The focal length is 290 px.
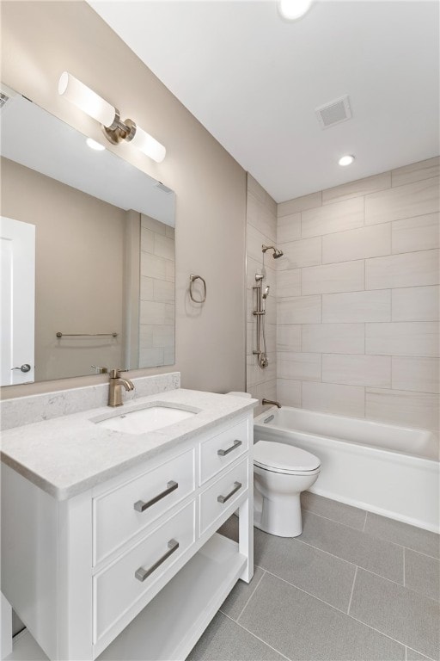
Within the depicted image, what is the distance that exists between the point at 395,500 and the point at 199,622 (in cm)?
149

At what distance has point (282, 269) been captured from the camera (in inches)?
121

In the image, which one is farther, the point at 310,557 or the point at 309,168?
the point at 309,168

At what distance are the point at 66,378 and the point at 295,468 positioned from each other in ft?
4.23

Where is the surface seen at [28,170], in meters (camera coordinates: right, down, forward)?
(-0.70, -0.58, 1.06)

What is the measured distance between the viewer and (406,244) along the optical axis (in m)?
2.45

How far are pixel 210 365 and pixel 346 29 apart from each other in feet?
6.22

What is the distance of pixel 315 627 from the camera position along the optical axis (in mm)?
1177

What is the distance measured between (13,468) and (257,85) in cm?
212

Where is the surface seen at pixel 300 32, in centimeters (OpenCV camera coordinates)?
(38, -141, 138)

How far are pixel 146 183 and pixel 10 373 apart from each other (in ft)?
3.65

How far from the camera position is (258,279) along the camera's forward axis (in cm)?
263

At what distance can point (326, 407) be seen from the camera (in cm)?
278

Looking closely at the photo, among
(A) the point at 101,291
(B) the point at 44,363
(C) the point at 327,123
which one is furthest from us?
(C) the point at 327,123

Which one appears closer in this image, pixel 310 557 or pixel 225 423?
pixel 225 423

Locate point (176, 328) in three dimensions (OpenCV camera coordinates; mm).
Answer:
(-260, -13, 1746)

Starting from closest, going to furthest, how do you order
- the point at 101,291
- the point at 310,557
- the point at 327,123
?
the point at 101,291
the point at 310,557
the point at 327,123

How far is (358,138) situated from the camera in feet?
6.92

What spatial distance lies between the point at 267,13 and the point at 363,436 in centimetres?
281

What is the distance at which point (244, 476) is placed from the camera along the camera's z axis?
51.4 inches

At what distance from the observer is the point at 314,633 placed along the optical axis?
116cm

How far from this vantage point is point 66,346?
3.83 feet

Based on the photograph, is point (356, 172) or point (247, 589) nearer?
point (247, 589)
